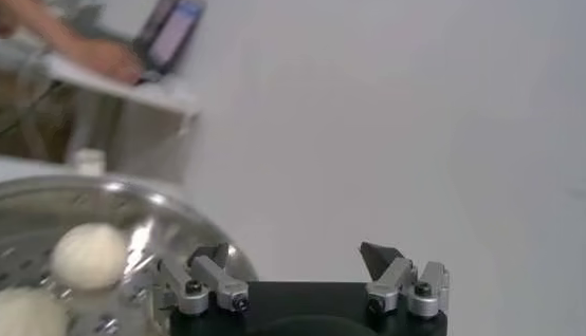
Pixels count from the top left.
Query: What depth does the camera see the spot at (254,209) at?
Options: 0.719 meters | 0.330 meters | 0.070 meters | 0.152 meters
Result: 0.719 meters
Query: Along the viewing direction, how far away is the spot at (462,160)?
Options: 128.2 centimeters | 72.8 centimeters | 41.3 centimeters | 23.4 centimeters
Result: 41.3 centimeters
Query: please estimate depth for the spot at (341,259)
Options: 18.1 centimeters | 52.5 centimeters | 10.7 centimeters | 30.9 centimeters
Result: 52.5 centimeters
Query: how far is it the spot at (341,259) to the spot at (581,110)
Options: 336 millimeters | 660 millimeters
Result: 336 millimeters
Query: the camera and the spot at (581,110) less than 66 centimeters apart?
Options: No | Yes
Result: Yes
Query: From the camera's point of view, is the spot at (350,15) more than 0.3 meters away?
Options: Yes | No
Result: Yes
